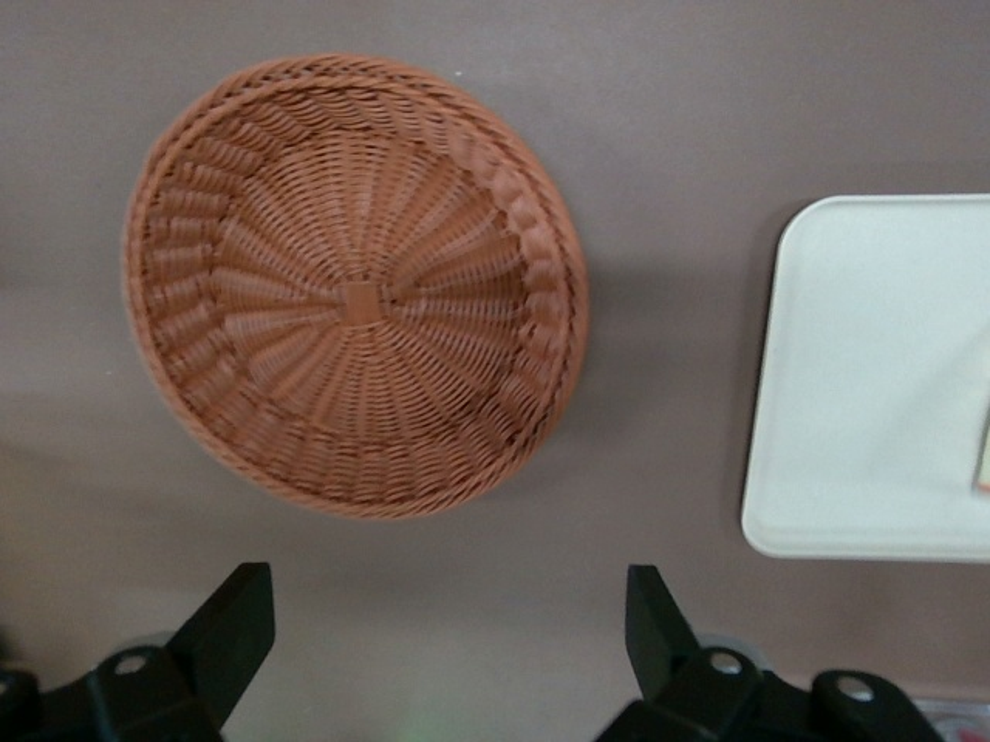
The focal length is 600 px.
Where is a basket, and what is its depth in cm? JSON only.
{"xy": [356, 279], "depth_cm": 40.7}
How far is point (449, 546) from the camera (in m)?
0.49
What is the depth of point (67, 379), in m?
0.46
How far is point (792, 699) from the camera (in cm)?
10.1
